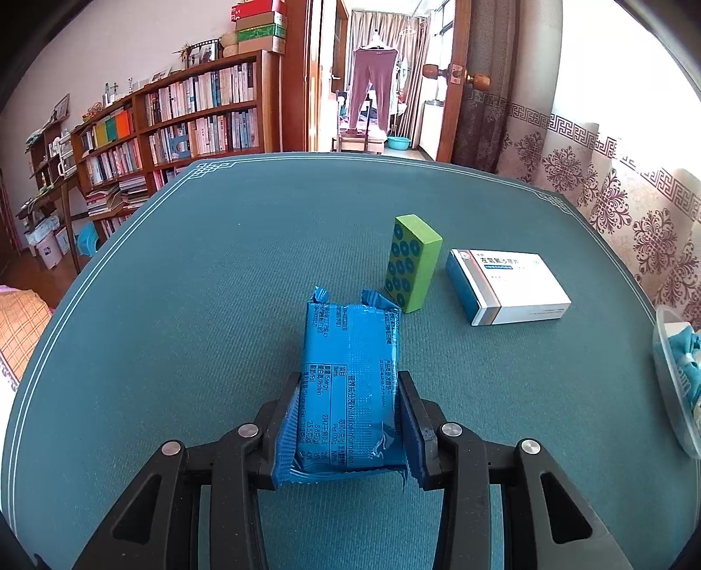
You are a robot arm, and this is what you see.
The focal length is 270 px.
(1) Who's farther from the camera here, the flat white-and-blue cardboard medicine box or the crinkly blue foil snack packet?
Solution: My answer is the flat white-and-blue cardboard medicine box.
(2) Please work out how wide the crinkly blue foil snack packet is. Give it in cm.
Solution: Approximately 3.9 cm.
